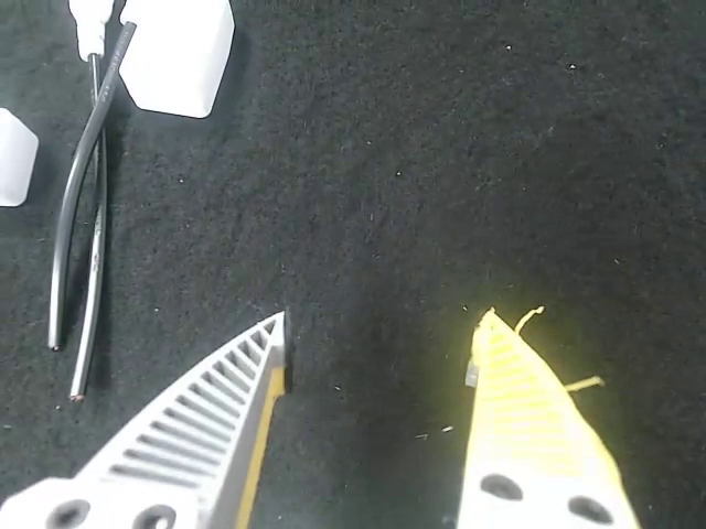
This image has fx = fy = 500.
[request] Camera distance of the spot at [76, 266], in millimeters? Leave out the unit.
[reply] 187
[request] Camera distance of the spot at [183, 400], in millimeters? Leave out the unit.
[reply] 97
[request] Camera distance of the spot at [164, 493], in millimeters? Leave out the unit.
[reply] 73
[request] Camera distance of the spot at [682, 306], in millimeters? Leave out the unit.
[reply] 182
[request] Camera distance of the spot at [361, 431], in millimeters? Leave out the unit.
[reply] 167
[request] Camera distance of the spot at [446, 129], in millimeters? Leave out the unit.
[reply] 208
